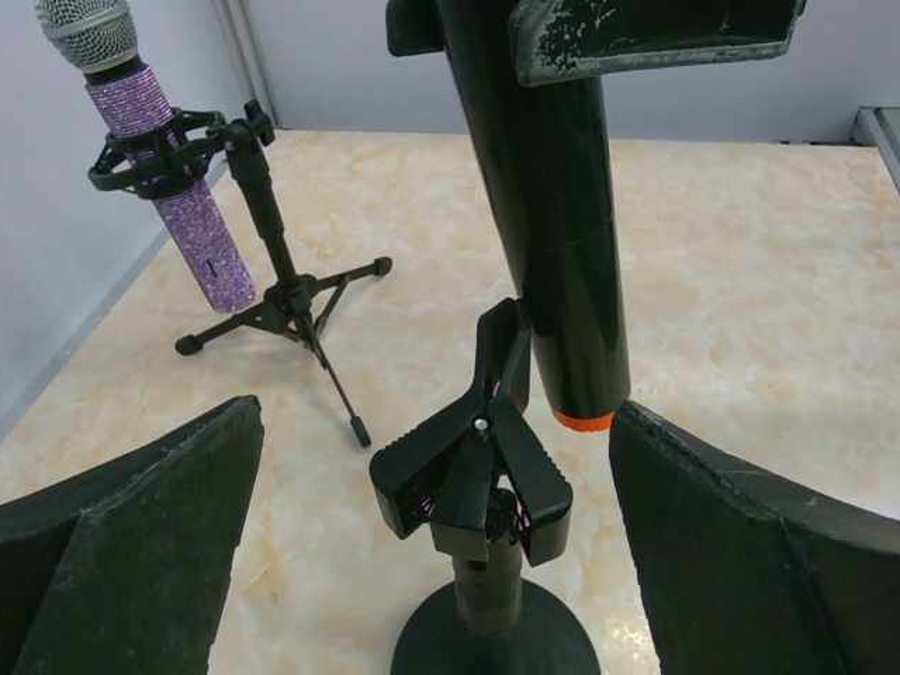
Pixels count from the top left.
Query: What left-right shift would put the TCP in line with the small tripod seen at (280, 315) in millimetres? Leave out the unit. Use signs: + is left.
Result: 109
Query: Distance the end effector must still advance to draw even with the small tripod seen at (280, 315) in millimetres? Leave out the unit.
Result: 217
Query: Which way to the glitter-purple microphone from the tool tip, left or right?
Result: left
